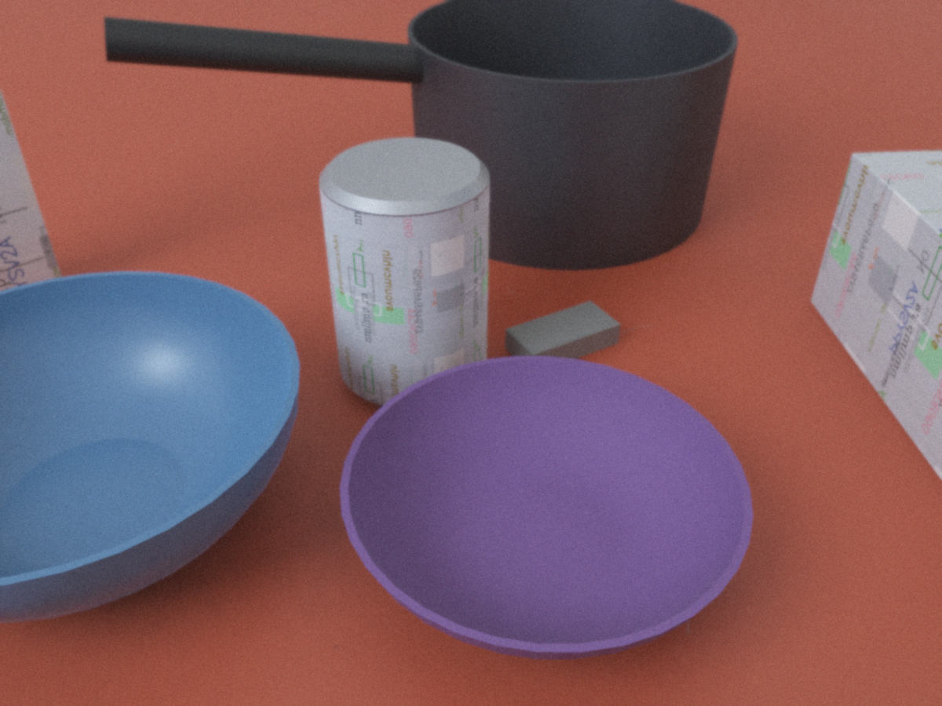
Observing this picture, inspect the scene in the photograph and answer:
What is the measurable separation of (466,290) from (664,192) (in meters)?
0.180

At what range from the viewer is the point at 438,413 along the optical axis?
1.213ft

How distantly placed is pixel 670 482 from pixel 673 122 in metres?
0.220

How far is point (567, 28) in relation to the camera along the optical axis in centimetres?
61.9

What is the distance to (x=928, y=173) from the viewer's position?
0.414 m

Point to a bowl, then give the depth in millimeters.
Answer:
[545,506], 355 millimeters

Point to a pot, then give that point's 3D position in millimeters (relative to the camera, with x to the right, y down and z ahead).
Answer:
[531, 135], at (33, -119, 467)

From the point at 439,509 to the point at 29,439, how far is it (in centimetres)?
18.9

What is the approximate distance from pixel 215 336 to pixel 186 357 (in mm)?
19

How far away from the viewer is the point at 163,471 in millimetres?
371

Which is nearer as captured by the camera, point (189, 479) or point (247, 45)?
point (189, 479)

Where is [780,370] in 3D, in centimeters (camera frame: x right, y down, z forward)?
(15.8, 0.9, 43.6)

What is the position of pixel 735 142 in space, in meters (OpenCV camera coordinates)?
(0.208, -0.166, 0.674)

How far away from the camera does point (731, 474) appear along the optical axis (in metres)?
0.325

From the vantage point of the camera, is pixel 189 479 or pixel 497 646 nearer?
pixel 497 646

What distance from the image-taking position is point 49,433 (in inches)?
15.25

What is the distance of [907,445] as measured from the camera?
0.391 m

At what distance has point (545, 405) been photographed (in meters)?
0.381
